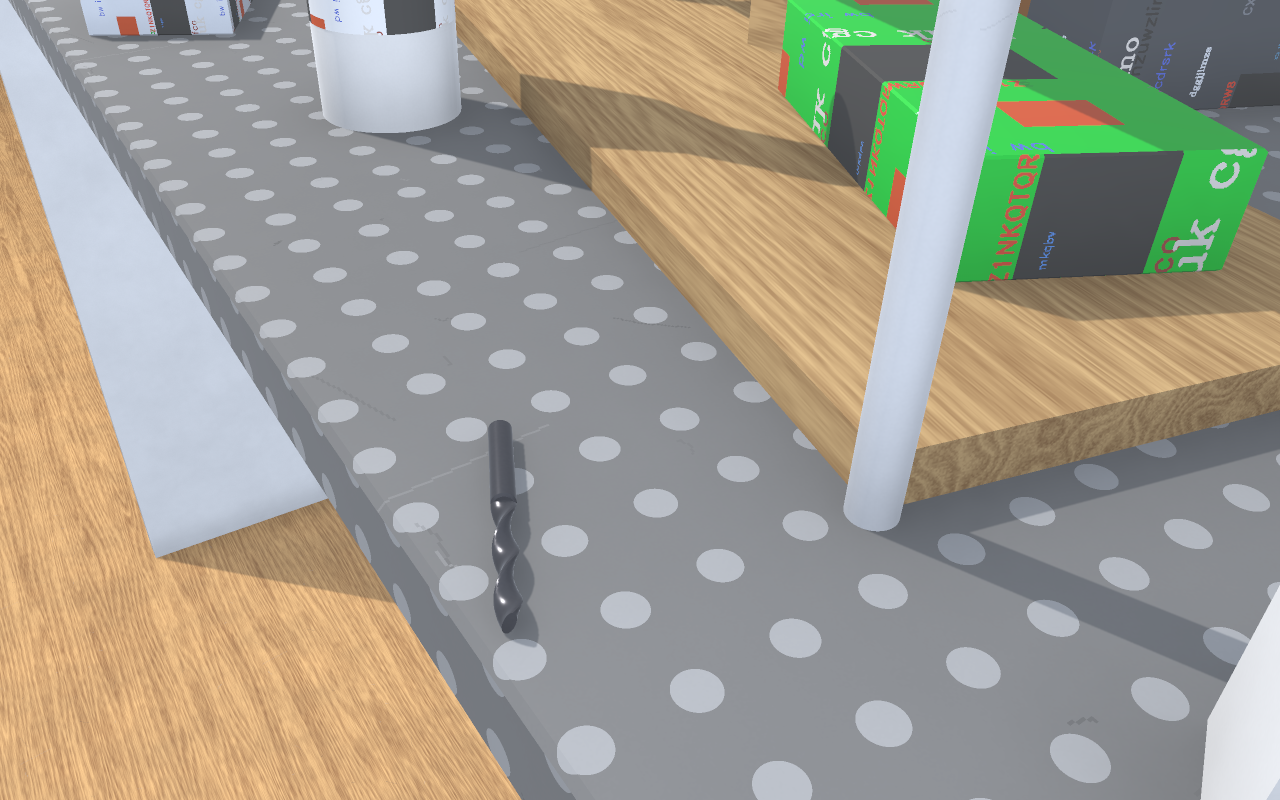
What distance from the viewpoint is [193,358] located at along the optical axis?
3.557ft

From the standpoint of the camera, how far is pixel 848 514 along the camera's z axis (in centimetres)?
23.0

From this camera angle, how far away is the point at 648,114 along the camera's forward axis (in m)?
0.41

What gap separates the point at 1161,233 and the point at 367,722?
2.942 feet

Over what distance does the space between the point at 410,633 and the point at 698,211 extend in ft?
2.85

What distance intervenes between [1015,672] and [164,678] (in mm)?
1033

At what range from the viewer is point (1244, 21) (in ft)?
1.53

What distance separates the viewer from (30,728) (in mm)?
980

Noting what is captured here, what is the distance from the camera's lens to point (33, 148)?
904 millimetres

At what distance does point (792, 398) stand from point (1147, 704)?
0.349 feet

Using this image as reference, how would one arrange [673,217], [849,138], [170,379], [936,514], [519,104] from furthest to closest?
1. [170,379]
2. [519,104]
3. [849,138]
4. [673,217]
5. [936,514]

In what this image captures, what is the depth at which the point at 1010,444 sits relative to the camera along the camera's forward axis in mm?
239

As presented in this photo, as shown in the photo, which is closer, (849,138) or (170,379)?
(849,138)

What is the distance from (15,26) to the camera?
85.2 centimetres

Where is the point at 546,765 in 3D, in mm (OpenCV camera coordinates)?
(-17, 65, 180)

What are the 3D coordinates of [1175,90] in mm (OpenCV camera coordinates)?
(252, -146, 478)

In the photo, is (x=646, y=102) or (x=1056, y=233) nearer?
(x=1056, y=233)

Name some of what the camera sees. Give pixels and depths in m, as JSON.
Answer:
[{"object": "box", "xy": [1050, 153], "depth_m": 0.276}]
